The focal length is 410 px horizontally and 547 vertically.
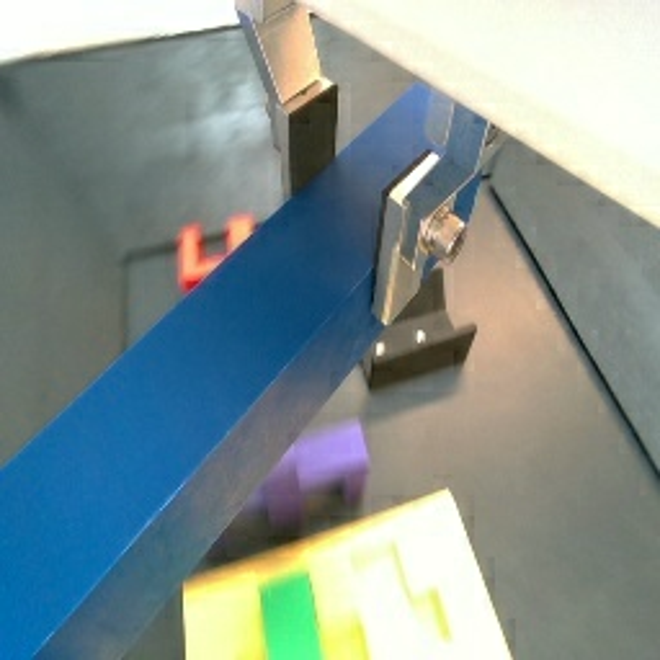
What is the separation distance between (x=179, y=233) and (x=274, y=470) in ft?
1.12

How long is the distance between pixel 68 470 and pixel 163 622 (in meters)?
0.30

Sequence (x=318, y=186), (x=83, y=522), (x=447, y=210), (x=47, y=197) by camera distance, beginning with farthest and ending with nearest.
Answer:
(x=47, y=197) → (x=318, y=186) → (x=447, y=210) → (x=83, y=522)

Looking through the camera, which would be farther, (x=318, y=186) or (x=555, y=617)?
(x=555, y=617)

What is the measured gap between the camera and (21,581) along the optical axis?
0.10 metres

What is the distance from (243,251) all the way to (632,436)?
0.48m

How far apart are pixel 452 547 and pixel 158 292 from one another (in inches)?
16.25

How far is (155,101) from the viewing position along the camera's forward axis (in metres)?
0.53

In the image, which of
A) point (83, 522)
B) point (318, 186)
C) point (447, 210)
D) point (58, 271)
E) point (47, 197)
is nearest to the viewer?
point (83, 522)

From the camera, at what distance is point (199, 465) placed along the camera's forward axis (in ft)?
0.36

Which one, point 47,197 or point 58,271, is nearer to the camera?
point 58,271

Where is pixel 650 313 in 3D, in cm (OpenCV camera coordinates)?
(36.4, -1.6, 44.2)

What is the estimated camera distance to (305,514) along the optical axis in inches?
15.61

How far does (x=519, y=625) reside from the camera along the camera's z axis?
0.35 metres

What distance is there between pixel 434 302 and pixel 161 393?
0.43m

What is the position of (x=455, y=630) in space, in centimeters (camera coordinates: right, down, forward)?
(10.0, 16.9, 30.2)

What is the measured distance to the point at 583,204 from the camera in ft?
1.69

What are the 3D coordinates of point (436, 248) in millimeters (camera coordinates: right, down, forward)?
(35, -19, 122)

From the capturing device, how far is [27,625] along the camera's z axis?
9.1 centimetres

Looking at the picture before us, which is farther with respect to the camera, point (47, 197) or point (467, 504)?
point (47, 197)

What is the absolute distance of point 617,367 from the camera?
45.2cm

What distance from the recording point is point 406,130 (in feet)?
0.59

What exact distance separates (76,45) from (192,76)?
14.6 cm
